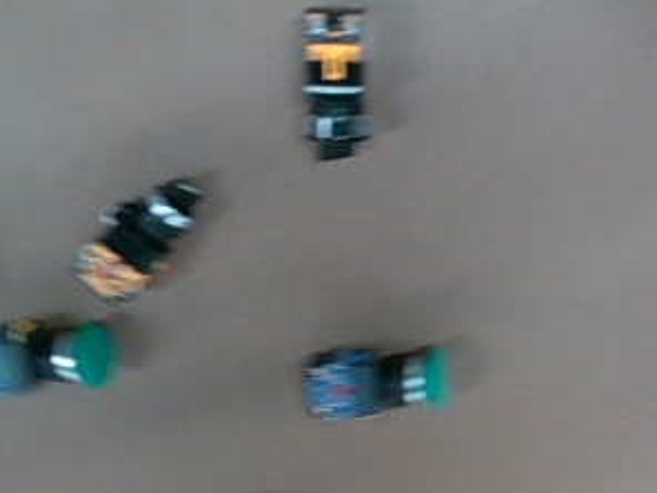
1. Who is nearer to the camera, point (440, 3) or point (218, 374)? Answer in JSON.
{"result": "point (440, 3)"}
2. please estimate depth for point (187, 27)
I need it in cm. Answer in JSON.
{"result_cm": 48.1}
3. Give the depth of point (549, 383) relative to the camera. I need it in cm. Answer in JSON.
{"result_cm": 51.5}
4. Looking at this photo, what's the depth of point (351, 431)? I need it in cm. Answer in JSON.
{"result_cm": 53.9}
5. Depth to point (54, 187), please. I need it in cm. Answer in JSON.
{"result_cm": 51.4}
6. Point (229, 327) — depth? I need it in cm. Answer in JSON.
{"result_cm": 52.8}
